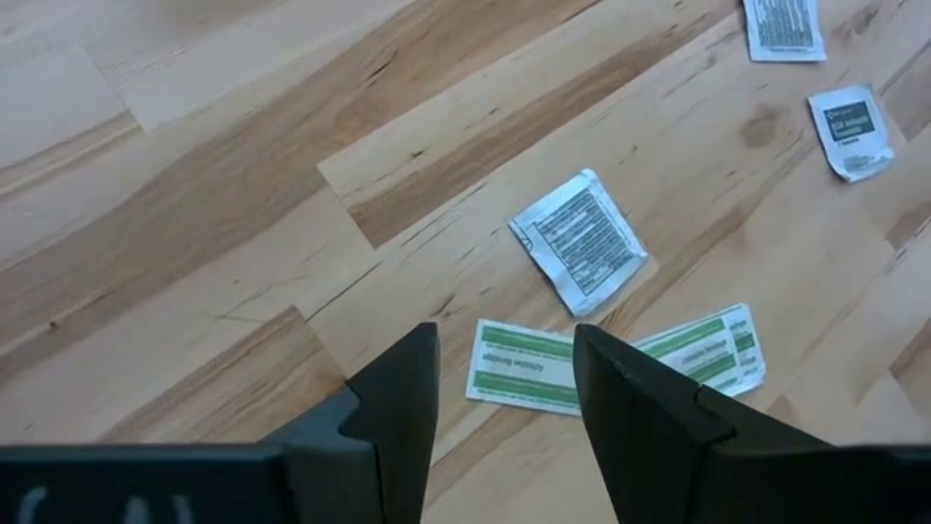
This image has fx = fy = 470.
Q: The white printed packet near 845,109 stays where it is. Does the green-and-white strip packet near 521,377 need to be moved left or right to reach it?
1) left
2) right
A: 2
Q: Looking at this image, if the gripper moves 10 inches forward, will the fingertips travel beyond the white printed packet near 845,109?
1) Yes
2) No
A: 1
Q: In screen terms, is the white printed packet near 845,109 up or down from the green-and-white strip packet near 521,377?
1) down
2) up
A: 2
